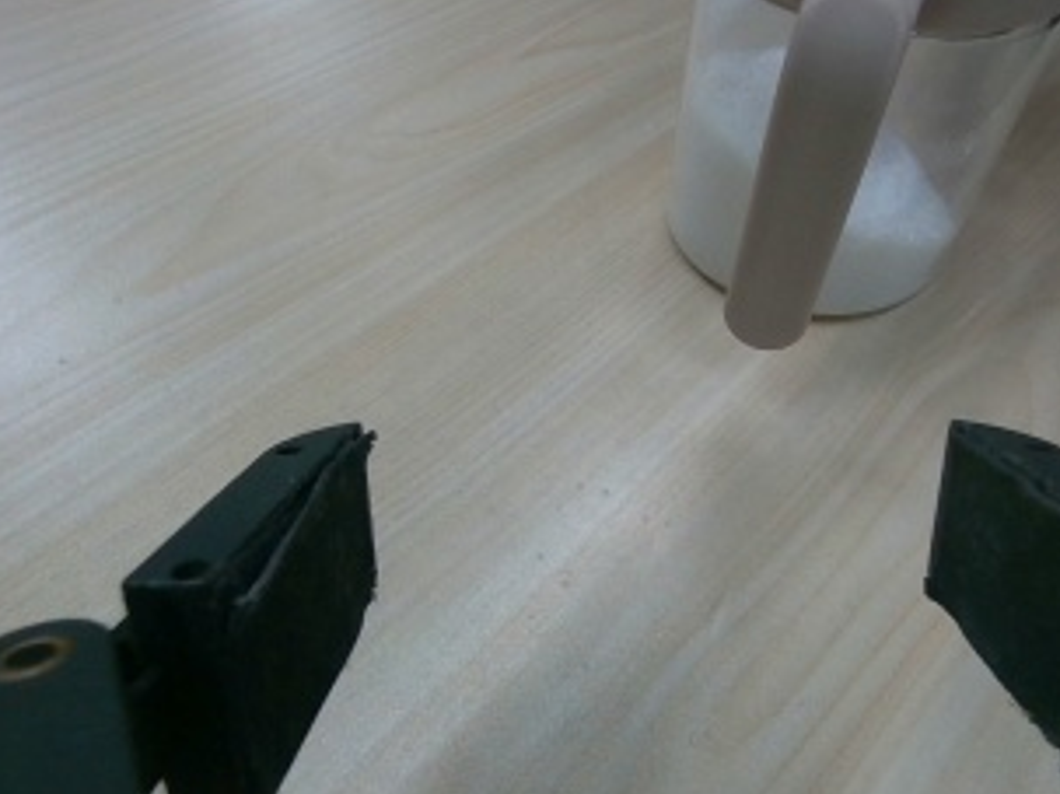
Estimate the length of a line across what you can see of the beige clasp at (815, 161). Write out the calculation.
Physical span ≈ 1.8 cm
Edges: (765, 144), (860, 177)
Span in the image = √((860 − 765)² + (177 − 144)²) = 101 px
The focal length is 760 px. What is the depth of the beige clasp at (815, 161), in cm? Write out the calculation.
Depth = focal length × physical span ÷ span in the image = 760 × 1.8 ÷ 101 = 13.5 cm
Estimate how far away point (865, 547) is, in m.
0.159
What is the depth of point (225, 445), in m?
0.168
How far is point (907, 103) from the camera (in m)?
0.152
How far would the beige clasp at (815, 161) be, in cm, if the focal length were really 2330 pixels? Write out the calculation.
Depth = focal length × physical span ÷ span in the image = 2330 × 1.8 ÷ 101 = 41.5 cm
